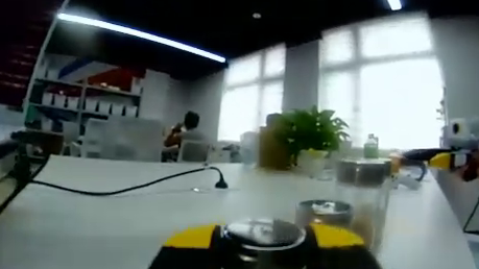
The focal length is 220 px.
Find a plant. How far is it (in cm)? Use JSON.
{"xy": [302, 128], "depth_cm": 112.0}
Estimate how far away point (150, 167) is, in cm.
84.8
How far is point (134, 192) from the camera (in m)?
0.42
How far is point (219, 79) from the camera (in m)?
4.90
